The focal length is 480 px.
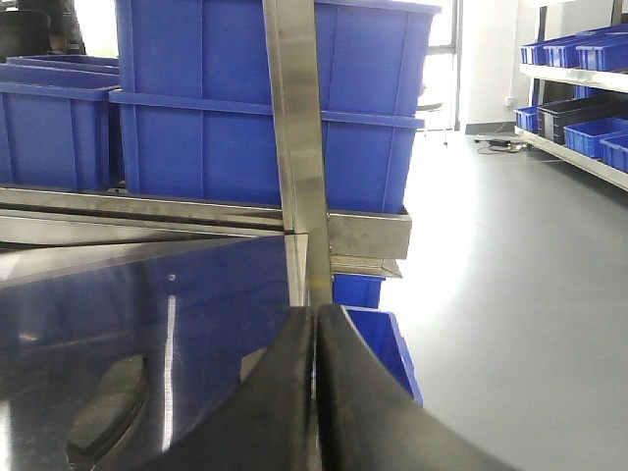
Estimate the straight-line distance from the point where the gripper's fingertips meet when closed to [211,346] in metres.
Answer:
0.345

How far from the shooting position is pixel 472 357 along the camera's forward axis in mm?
1755

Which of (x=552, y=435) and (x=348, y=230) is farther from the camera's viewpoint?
(x=552, y=435)

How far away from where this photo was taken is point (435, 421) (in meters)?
0.071

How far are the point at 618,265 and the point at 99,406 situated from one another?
101.23 inches

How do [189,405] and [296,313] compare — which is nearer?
[296,313]

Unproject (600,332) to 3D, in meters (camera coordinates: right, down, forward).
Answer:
(1.090, 0.422, 1.864)

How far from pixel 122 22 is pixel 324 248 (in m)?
0.436

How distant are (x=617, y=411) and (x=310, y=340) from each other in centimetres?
175.2

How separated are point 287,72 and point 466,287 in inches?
72.42

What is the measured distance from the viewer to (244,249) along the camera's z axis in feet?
2.133

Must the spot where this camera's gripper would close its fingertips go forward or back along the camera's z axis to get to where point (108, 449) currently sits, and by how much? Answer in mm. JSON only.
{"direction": "forward", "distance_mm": 212}

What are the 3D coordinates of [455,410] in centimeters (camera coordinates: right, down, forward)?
(44.1, 59.0, 152.2)

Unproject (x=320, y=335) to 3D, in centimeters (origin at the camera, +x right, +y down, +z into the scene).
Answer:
(0.1, 2.4, 10.4)

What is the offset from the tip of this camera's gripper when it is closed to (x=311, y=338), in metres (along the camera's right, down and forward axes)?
(-0.001, -0.006, -0.020)

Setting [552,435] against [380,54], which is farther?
[552,435]

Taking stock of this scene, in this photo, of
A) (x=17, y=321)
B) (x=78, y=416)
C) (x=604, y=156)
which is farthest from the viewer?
(x=604, y=156)

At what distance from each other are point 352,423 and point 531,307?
2194 millimetres

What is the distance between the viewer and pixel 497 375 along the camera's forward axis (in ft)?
5.462

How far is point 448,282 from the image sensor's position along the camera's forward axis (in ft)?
7.497

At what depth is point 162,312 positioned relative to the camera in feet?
1.657

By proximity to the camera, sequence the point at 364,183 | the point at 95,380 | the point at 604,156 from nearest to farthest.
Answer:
the point at 95,380, the point at 364,183, the point at 604,156

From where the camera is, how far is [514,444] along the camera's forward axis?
4.566ft

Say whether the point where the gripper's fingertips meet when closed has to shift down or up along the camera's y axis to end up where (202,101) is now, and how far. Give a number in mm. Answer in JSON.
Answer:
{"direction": "up", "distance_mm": 207}

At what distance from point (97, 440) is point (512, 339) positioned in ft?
5.868

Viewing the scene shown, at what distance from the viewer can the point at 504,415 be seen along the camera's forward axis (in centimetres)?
149.5

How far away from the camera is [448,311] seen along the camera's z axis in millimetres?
2051
